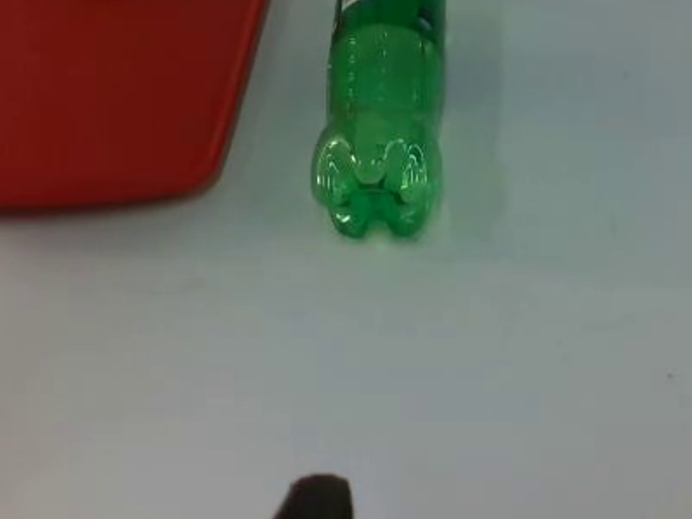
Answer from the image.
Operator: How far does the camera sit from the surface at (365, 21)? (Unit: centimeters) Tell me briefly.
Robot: Seen from the camera, the surface at (365, 21) lies at a depth of 52.8 cm.
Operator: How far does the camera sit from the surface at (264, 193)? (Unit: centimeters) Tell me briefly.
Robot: Seen from the camera, the surface at (264, 193) lies at a depth of 53.8 cm.
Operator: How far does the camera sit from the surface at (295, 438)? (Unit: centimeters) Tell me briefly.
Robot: Seen from the camera, the surface at (295, 438) lies at a depth of 44.5 cm.
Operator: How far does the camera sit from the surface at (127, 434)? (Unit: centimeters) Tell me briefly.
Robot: Seen from the camera, the surface at (127, 434) lies at a depth of 45.5 cm.
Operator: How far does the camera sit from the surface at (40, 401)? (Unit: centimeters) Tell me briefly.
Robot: Seen from the camera, the surface at (40, 401) lies at a depth of 47.0 cm.
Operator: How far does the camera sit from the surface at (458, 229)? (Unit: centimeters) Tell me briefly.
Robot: Seen from the camera, the surface at (458, 229) lies at a depth of 51.0 cm.
